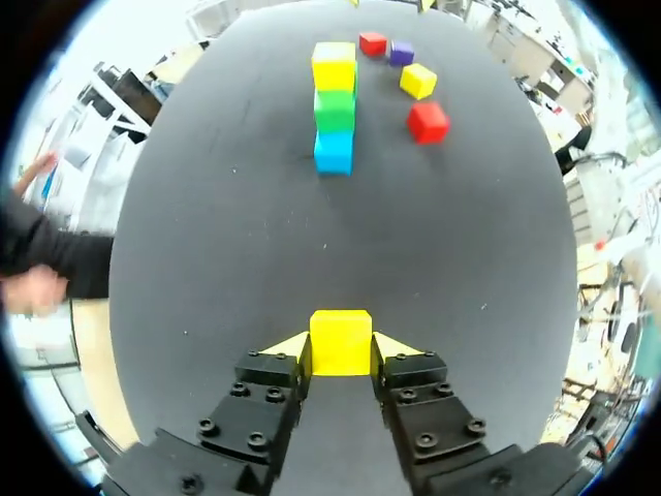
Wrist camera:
Range to the pyramid located at (333, 109)?
[1] 7.8 centimeters
[2] 13.4 centimeters
[3] 23.0 centimeters
[4] 4.6 centimeters
Answer:
2
How far is the pyramid located at (333, 109) from the yellow cube located at (341, 342)?
[1] 31.4 centimeters
[2] 15.4 centimeters
Answer:
2
For this image, determine the depth of the yellow cube located at (341, 342).
[1] 22.5 centimeters
[2] 47.7 centimeters
[3] 101.3 centimeters
[4] 10.6 centimeters
Answer:
4
Which is at a greater distance from the camera, the spot at pixel (344, 412) or the spot at pixel (434, 373)?
[1] the spot at pixel (344, 412)
[2] the spot at pixel (434, 373)
Answer:
1
I want to know how far the spot at pixel (430, 79) is from the camera.
[1] 2.9 centimeters
[2] 5.2 centimeters
[3] 9.6 centimeters
[4] 17.5 centimeters
Answer:
4
